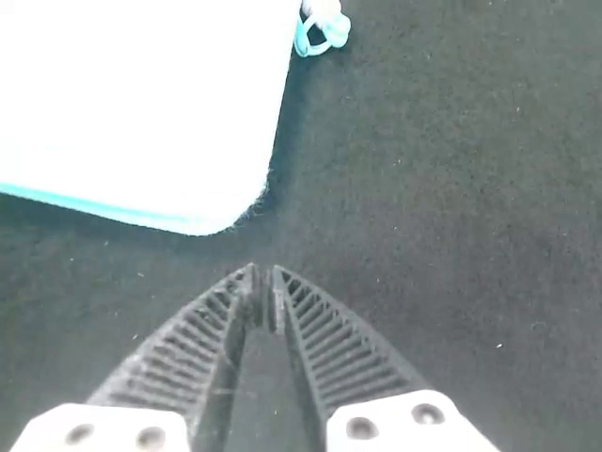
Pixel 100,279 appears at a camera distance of 171 mm.
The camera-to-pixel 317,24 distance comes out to 209 mm.
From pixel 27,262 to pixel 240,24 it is 136 mm.
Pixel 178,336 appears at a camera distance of 97 mm.
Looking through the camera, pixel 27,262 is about 169 mm away.
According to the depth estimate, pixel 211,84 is 191 mm from the camera.
